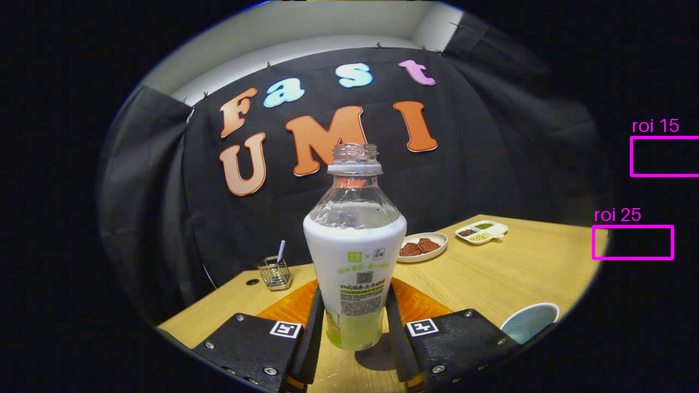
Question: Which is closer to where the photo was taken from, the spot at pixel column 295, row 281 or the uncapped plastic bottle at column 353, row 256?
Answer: The uncapped plastic bottle at column 353, row 256.

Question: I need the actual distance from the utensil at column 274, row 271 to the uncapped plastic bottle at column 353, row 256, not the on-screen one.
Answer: 45.6 cm.

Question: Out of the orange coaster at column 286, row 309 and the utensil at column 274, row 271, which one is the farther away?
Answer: The utensil.

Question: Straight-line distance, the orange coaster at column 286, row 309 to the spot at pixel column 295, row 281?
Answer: 43.0 cm.

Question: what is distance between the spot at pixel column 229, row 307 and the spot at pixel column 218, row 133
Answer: 92.8 cm.

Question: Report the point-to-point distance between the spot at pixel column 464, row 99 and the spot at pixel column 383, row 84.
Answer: 51.4 cm.

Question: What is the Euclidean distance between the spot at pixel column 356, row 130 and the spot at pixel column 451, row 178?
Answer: 47.7 cm.

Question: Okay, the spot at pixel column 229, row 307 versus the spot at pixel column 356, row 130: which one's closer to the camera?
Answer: The spot at pixel column 229, row 307.

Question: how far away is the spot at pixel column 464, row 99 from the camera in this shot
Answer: 73.4 cm.

